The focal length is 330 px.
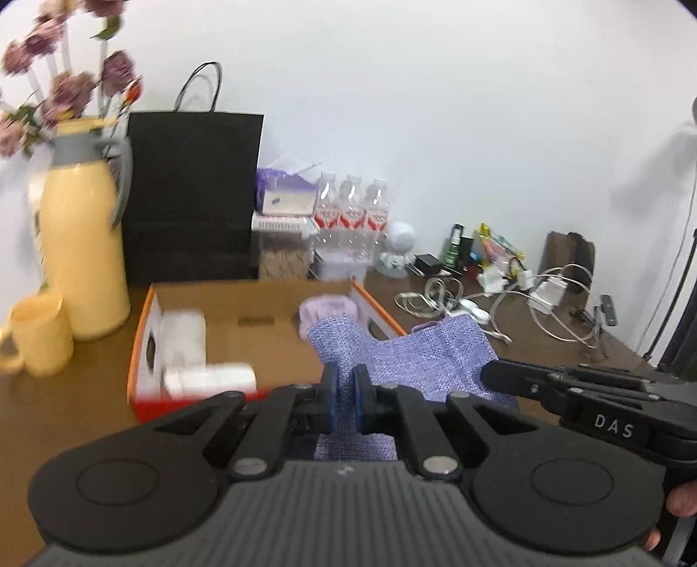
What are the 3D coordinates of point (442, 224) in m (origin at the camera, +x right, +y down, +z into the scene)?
(0.262, -0.187, 0.856)

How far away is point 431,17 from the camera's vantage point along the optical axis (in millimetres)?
561

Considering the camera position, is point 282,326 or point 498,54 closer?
point 282,326

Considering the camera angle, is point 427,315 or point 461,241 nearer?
point 427,315

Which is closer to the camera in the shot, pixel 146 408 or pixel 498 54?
pixel 146 408

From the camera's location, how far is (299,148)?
0.633m

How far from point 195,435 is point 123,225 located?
562 mm

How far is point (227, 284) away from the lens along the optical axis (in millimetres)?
457

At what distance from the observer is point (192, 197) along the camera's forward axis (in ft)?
1.654

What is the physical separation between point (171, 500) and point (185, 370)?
358 millimetres

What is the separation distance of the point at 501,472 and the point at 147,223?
0.602 metres

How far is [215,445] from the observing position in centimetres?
6.8

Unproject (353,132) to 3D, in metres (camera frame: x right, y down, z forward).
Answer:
(0.014, -0.351, 0.656)

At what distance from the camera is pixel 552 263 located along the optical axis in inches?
42.10

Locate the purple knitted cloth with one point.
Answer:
(405, 353)

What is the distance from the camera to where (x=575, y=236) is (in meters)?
1.110

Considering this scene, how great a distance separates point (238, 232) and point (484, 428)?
559 mm

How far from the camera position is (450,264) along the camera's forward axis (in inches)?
34.34
